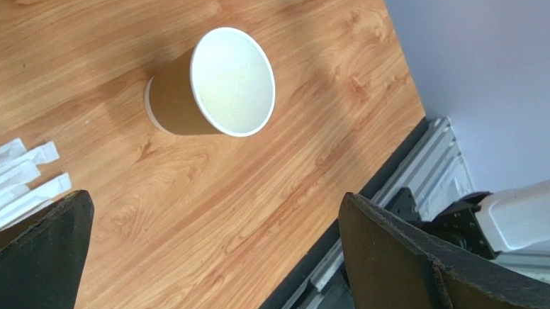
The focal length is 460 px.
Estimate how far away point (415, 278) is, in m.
0.09
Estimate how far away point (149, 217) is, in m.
0.41
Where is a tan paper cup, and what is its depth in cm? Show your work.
Position in the image: (215, 76)
Edge pixels: (149, 82), (273, 82)
Apparent size = 273 - 149 = 124 px
True size ≈ 10.7 cm
Distance from the camera = focal length × true size / apparent size = 460 × 10.7 / 124 = 39.7 cm
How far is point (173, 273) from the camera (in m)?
0.42
